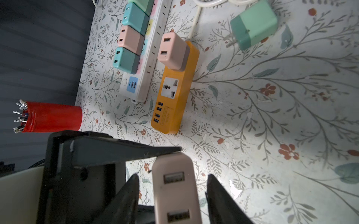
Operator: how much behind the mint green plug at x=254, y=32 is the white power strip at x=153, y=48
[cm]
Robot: ~11.9 centimeters
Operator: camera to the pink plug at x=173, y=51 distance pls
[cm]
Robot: ~18.1 centimeters
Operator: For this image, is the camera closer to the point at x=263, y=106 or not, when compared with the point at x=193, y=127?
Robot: yes
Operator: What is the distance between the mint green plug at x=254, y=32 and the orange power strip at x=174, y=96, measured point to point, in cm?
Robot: ~14.1 centimeters
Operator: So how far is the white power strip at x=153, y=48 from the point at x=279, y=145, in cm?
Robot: ~27.9 centimeters
